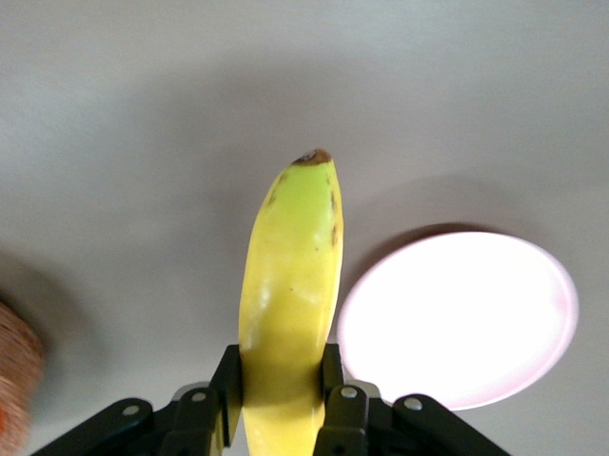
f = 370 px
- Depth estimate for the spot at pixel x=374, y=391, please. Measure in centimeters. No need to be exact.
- The spot at pixel x=374, y=391 sits about 13 centimeters away.
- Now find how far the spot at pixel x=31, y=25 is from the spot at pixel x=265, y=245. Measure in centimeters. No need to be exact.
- 25 centimeters
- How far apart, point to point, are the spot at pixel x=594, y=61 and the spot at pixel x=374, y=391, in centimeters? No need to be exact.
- That's roughly 27 centimeters.
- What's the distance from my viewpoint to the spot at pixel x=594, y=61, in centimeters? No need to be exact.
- 24 centimeters.
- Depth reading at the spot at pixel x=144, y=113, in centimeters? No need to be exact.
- I'd estimate 27 centimeters.
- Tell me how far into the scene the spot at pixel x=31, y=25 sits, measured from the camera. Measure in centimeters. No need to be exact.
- Maybe 25 centimeters.
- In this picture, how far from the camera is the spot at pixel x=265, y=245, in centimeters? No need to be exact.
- Roughly 13 centimeters from the viewpoint.
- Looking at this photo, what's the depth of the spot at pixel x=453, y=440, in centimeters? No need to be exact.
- That's 9 centimeters.
